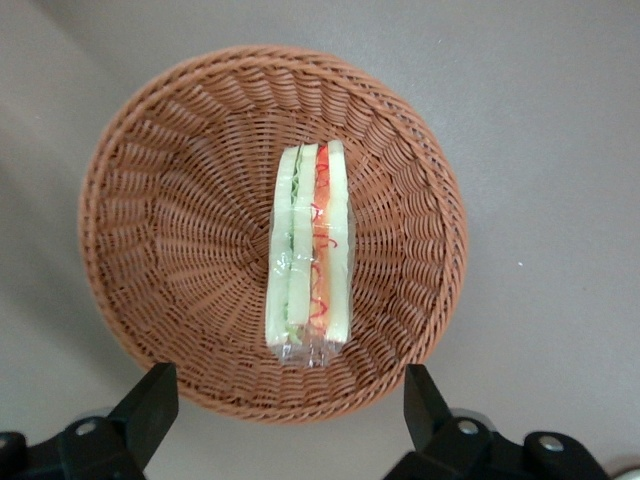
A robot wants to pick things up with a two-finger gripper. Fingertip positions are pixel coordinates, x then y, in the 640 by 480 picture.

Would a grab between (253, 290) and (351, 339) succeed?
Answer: Yes

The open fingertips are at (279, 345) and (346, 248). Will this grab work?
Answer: No

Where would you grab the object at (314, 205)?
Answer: [[250, 280], [369, 271]]

